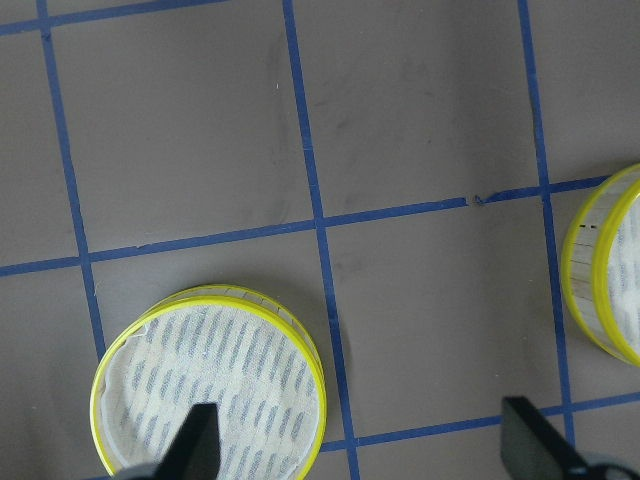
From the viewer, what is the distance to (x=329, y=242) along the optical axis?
0.48 metres

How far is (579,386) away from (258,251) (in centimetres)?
37.9

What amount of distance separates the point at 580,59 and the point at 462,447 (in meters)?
0.43

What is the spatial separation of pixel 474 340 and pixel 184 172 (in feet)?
1.16

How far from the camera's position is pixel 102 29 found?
459 mm

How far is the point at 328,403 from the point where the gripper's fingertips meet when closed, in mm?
357

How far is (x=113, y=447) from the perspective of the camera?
44.9 centimetres

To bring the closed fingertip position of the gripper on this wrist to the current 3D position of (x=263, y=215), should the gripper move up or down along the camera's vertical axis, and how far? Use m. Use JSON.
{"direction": "up", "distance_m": 0.082}

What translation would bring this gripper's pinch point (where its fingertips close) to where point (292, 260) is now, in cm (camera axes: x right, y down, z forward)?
(-4.6, -3.5, 32.3)

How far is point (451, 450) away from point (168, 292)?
34.9 centimetres

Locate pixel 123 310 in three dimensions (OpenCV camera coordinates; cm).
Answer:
(-21.1, 7.7, 48.1)

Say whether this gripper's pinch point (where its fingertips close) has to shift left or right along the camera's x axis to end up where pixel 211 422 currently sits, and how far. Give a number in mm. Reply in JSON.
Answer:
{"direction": "left", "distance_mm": 45}

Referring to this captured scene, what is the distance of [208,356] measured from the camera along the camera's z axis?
459 millimetres

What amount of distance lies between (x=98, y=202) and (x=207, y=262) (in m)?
0.13

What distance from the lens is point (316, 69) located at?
468mm

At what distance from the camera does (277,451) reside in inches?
18.43

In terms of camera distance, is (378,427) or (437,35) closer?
(437,35)

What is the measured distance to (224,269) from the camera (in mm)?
481

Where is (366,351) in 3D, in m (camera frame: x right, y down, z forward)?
(0.043, 0.122, 0.493)

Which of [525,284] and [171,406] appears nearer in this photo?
[171,406]

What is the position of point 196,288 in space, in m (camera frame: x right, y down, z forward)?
(-0.131, 0.052, 0.469)

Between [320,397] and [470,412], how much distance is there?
17.8cm

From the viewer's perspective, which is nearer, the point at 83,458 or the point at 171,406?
the point at 171,406

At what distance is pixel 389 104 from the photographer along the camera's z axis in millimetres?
473

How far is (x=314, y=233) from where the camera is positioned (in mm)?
482
